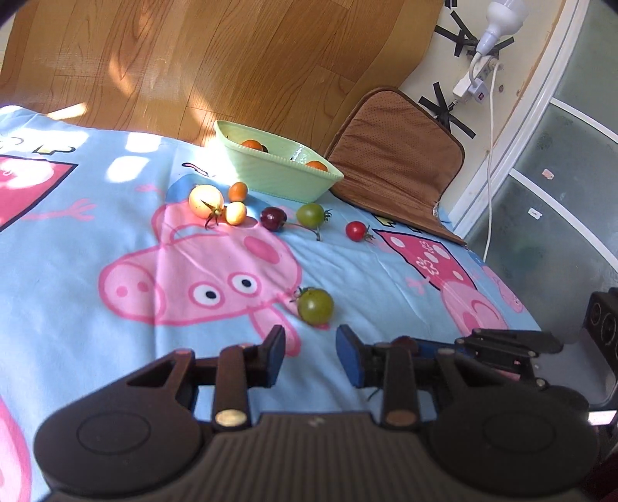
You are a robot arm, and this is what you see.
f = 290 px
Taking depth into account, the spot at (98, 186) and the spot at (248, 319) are 19.7 cm apart.
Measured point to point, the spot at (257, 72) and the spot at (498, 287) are 62.2 cm apart.
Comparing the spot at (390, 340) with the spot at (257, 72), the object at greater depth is the spot at (257, 72).
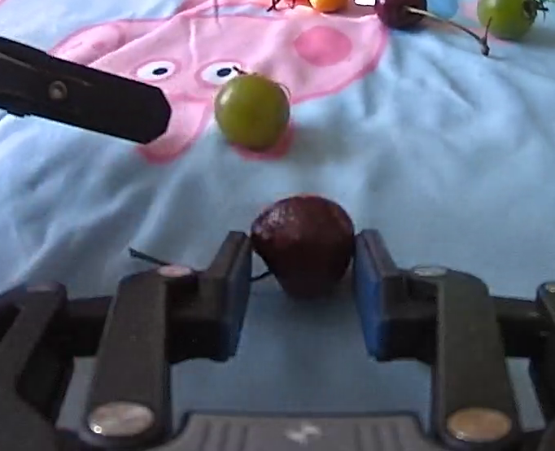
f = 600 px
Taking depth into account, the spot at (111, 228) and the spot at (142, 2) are 18.7 cm apart.
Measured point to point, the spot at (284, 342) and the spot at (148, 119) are 7.5 cm apart.
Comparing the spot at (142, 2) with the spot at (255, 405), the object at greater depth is the spot at (142, 2).
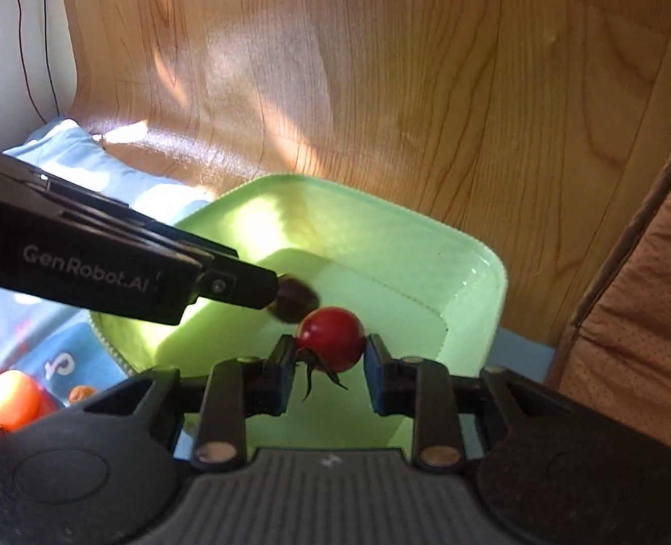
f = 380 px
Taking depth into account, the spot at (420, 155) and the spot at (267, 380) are 19.4 cm apart.
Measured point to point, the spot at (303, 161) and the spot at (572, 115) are 20.7 cm apart.
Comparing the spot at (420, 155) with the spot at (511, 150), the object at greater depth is the spot at (420, 155).
